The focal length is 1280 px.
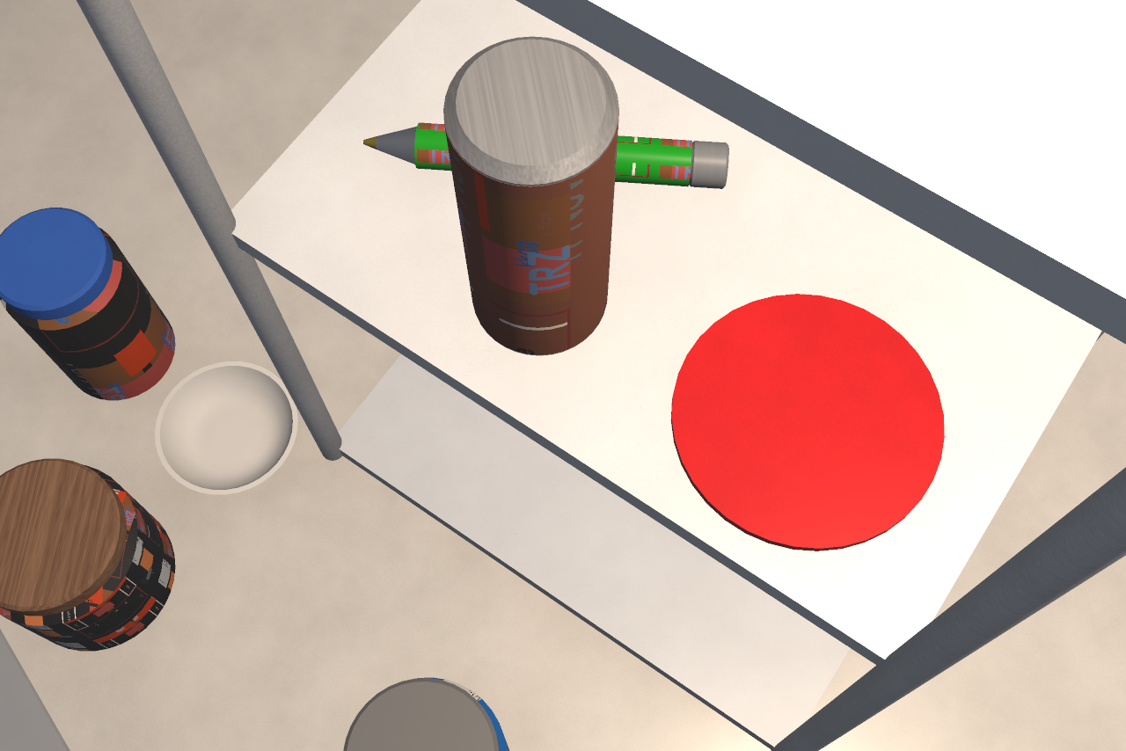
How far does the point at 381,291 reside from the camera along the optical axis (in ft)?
1.67

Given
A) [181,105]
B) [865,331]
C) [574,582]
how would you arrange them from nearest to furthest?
[865,331]
[574,582]
[181,105]

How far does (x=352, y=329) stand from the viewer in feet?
2.64

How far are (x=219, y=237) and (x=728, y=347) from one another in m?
0.21

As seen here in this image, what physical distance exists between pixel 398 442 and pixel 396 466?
0.049ft

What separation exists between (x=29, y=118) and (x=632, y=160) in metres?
0.53

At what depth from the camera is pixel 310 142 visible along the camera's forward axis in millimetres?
535

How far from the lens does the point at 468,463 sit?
0.76 meters

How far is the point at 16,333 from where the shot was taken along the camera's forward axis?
2.641ft

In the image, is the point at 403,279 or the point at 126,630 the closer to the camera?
the point at 403,279

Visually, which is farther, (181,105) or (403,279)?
(181,105)

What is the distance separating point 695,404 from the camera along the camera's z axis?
1.591 ft

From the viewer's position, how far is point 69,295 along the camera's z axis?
67.2 centimetres

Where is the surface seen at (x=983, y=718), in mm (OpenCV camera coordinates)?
(234, 191, 712)

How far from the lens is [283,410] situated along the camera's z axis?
77.1cm

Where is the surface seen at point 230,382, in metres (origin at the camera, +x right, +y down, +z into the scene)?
(-0.202, 0.005, 0.780)

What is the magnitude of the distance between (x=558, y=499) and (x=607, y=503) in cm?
2.9
